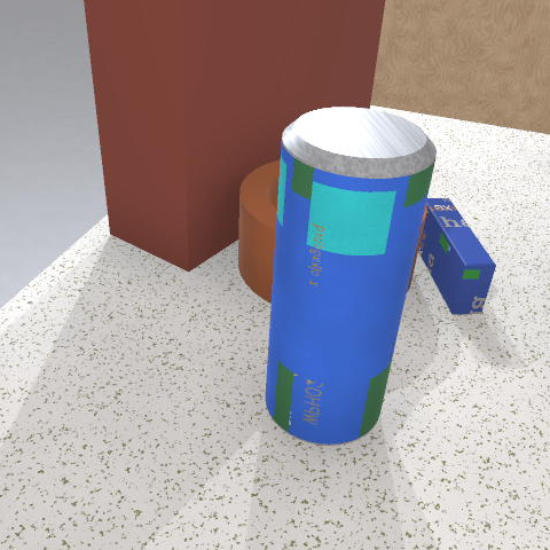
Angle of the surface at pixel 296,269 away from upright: 0°
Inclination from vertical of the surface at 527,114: 0°
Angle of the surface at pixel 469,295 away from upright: 0°
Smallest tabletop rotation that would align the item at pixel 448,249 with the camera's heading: 8°
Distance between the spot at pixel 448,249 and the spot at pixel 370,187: 17.3 centimetres
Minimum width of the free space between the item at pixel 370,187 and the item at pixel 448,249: 7.9 centimetres
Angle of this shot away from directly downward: 55°
